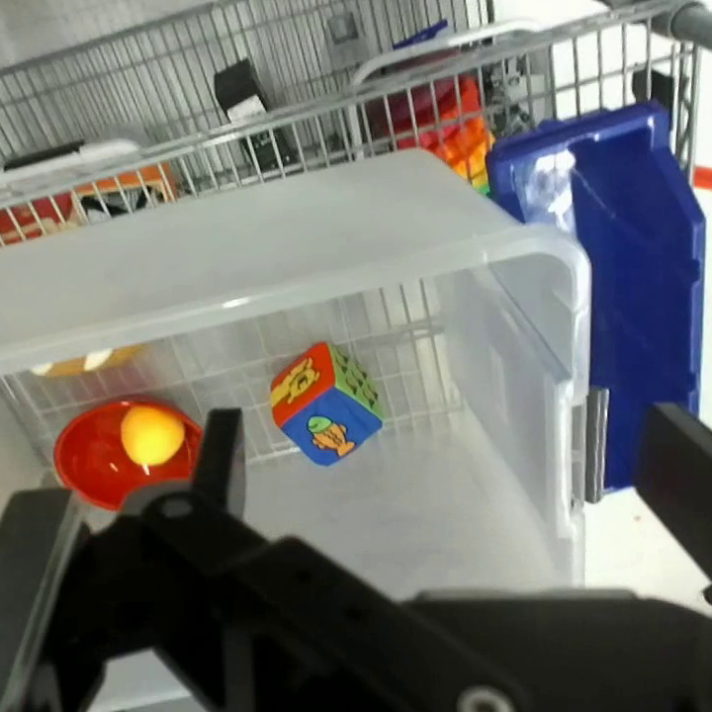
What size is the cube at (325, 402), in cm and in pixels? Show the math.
Physical size ≈ 10.9 cm
Endpoints: (290, 365), (362, 442)
Apparent size = sqrt((362 - 290)^2 + (442 - 365)^2) = 105 px
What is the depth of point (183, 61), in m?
1.34
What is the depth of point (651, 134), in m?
0.60
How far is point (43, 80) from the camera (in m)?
1.34
